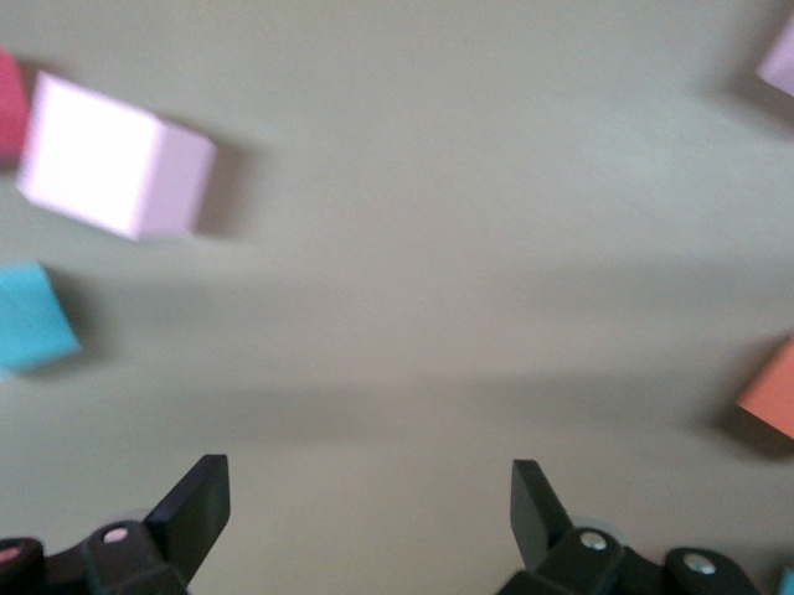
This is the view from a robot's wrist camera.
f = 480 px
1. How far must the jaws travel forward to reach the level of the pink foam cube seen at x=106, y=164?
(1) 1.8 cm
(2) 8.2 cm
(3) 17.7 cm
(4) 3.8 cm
(2) 8.2 cm
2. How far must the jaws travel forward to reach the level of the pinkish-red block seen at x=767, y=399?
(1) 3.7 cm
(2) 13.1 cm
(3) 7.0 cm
(2) 13.1 cm
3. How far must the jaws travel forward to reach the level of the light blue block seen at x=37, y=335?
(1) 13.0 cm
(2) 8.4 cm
(1) 13.0 cm
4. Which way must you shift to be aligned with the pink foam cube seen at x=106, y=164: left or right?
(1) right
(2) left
(2) left
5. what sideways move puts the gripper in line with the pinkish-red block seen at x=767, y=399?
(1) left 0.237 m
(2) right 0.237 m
(2) right 0.237 m
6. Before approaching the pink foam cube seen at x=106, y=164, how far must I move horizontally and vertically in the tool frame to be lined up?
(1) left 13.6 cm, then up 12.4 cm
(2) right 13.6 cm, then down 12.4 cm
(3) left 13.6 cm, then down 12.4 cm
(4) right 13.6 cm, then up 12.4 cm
(1) left 13.6 cm, then up 12.4 cm
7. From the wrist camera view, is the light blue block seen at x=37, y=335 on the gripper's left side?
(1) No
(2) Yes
(2) Yes
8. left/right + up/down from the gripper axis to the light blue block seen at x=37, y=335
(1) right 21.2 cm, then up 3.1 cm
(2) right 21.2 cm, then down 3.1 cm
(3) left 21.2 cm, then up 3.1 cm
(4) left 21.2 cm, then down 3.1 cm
(3) left 21.2 cm, then up 3.1 cm
